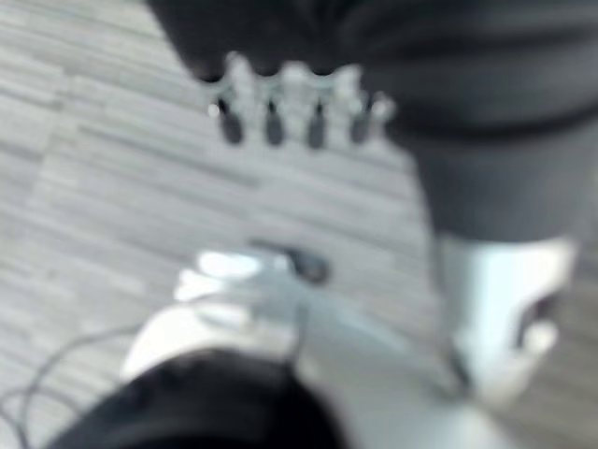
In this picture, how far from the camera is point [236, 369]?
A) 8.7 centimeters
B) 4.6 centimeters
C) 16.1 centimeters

C)

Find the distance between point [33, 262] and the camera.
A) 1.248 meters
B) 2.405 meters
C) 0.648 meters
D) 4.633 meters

C)

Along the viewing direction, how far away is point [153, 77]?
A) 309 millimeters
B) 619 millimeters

B)

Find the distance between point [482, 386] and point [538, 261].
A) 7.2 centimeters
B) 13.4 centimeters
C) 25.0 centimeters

B)

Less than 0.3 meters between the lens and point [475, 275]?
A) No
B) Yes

B)

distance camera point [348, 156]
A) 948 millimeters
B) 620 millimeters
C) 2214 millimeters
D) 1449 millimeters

B)

